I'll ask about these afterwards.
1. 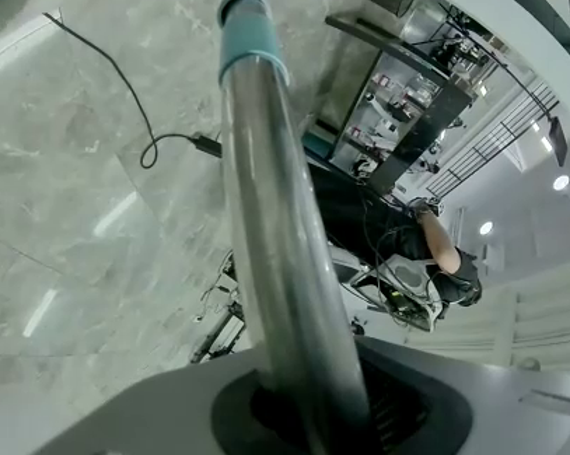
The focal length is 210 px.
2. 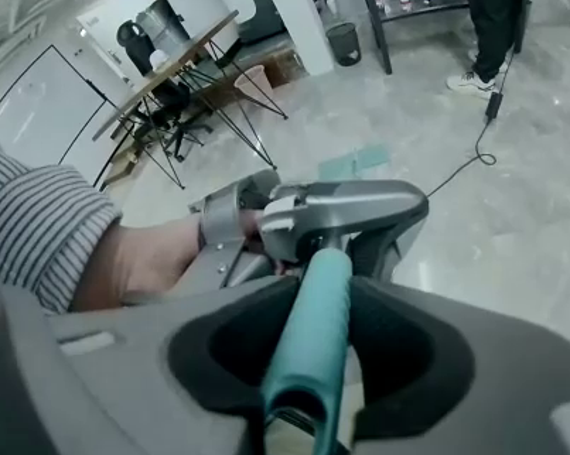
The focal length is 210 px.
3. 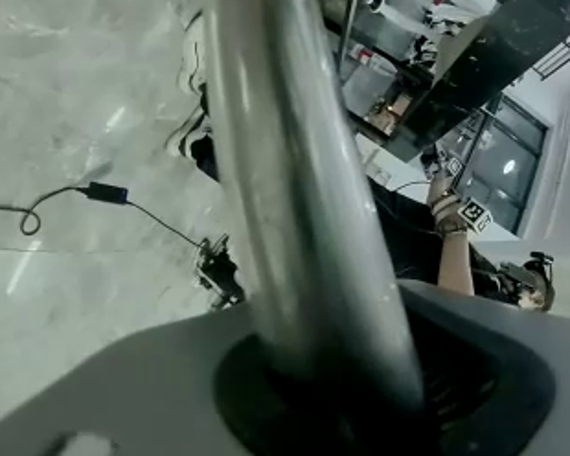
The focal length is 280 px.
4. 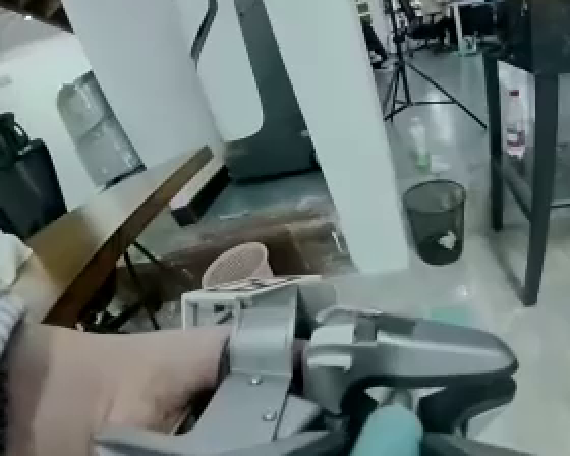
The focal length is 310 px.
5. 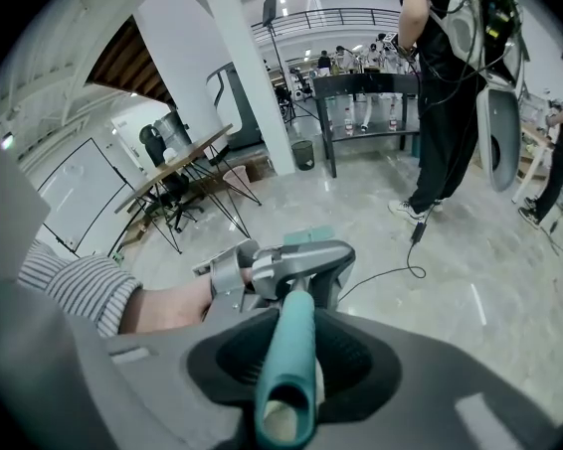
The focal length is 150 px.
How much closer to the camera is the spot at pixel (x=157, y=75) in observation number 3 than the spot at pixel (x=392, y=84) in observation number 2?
0.22 m
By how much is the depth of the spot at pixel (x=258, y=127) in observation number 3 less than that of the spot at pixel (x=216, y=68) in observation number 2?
1.69 m
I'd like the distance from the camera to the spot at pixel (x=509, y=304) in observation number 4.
roughly 0.82 m
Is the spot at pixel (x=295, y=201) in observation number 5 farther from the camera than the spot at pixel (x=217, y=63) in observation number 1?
yes
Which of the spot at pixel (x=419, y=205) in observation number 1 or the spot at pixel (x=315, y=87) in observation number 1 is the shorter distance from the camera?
the spot at pixel (x=419, y=205) in observation number 1
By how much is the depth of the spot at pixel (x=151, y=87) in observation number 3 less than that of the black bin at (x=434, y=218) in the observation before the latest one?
0.21 m
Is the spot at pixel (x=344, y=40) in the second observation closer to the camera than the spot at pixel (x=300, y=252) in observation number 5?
no
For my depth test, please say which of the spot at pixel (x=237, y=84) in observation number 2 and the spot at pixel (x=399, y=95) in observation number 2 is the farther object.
the spot at pixel (x=237, y=84) in observation number 2
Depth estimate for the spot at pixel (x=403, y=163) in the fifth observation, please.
roughly 1.26 m
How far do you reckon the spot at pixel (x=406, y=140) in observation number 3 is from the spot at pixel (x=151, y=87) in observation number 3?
roughly 0.98 m
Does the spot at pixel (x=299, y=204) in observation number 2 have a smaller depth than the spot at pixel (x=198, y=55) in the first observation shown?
yes
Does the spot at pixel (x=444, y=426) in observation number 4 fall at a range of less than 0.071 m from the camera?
no
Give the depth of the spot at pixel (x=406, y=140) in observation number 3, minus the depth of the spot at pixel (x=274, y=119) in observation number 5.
-0.27 m
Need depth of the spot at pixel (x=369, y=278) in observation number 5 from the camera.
roughly 0.72 m
